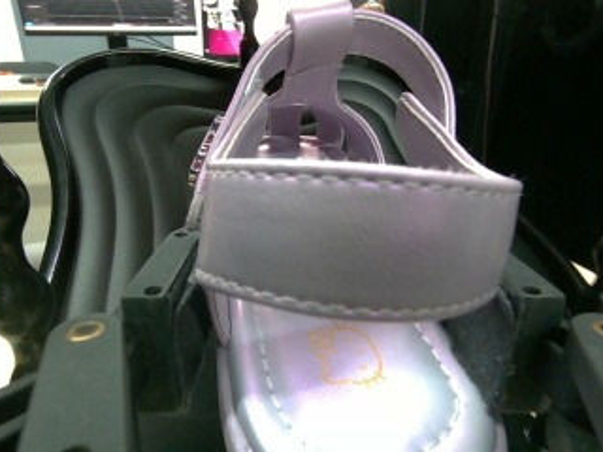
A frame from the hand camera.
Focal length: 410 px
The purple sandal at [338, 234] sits 0.057 meters from the camera.
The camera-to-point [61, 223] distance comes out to 0.196 meters.
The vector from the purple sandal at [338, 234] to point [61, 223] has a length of 0.186 meters.
